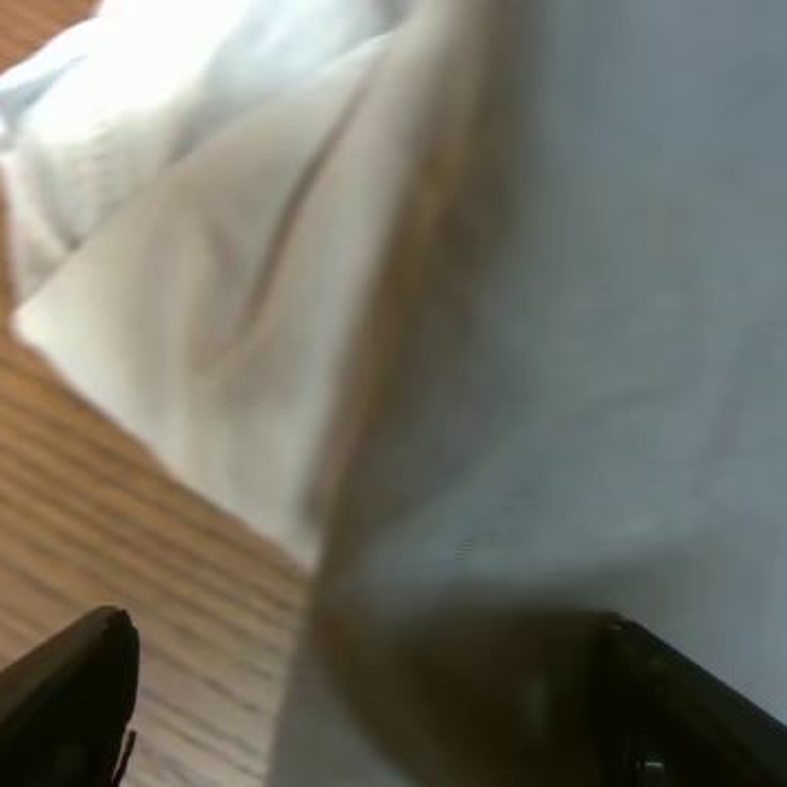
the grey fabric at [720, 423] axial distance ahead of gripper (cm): 5.0
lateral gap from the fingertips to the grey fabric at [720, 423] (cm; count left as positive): -6.8
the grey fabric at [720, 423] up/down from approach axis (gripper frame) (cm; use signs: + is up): 0.7
